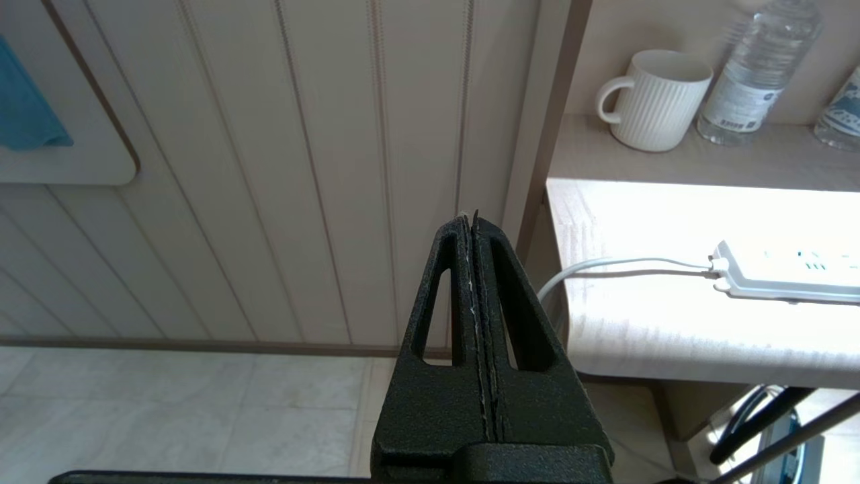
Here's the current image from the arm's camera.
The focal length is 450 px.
Question: To grasp the mug, what opening width is needed? A rough figure will do.
Answer: 0.11 m

Question: How far does the mug lie from the point of view of this shot? A rough figure will do.
Answer: 0.54 m

Question: What is the depth value of the power strip seen at x=781, y=269? A rough figure will do.
Answer: 0.42 m

